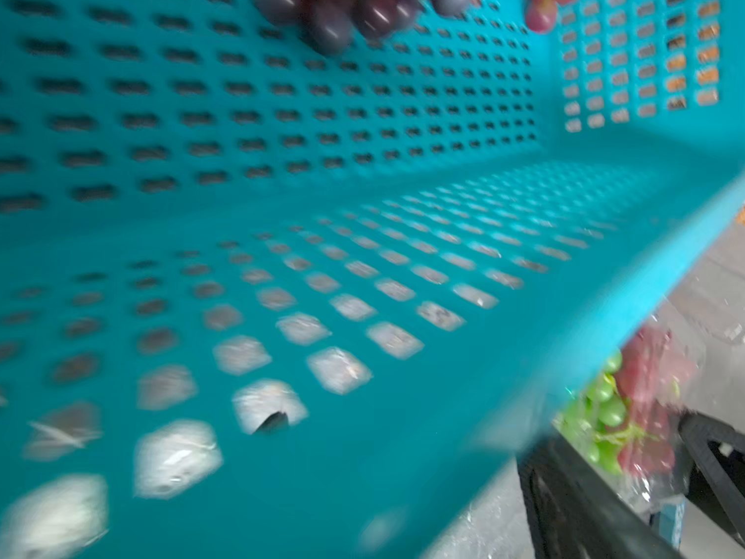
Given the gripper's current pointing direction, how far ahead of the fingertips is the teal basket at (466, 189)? 10.1 centimeters.
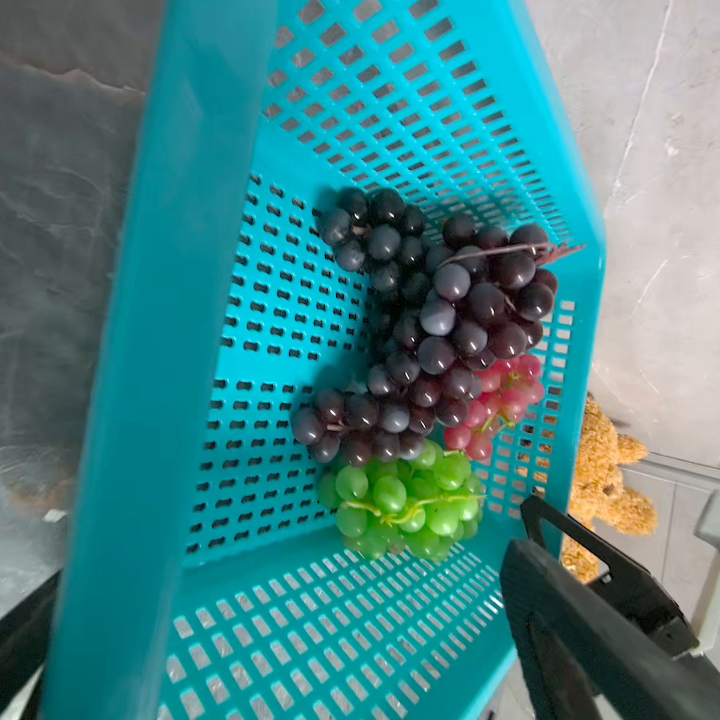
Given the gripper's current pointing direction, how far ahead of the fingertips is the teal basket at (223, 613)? 3.5 centimeters.
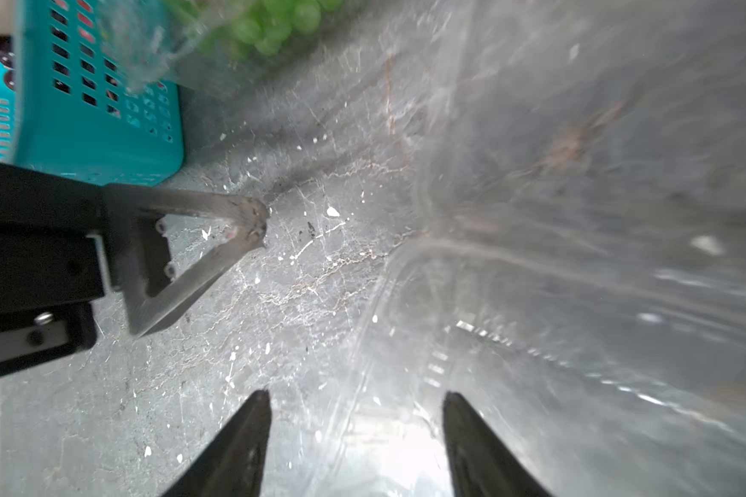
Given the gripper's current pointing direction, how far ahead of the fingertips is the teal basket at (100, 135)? 13.4 centimeters.
